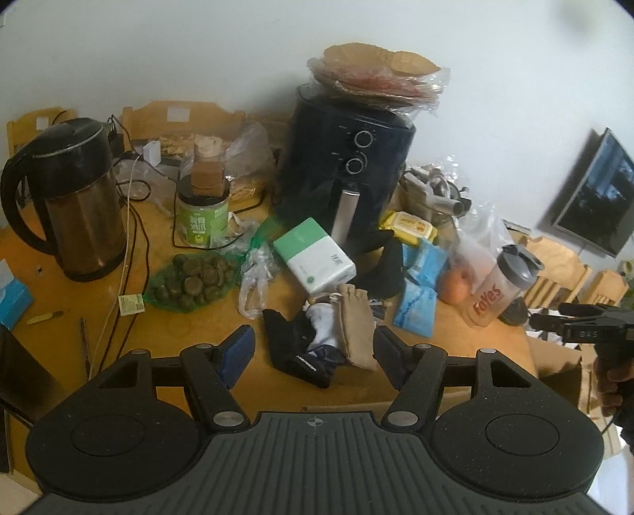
Prompt: Compare the depth of pixel (242, 145) and pixel (321, 69). Which is farther?
Response: pixel (242, 145)

Prompt: Give me the range from the camera to pixel (156, 284). (Unit: cm)
Response: 41.8

Prompt: Tell me how far into the scene pixel (407, 407) sits, measured from the camera. (Unit: cm)
Response: 6.4

Prompt: From where this photo was taken, how far away is pixel (499, 342), in cm?
Response: 54.4

Prompt: In this image, is pixel (325, 203) over 40 cm away from the camera?
Response: Yes.

Prompt: Guess how far pixel (299, 193) is from the lens. (Unit: cm)
Response: 56.4

Prompt: Between pixel (156, 284) and pixel (242, 145), how far is it, in cm?
Response: 44.2

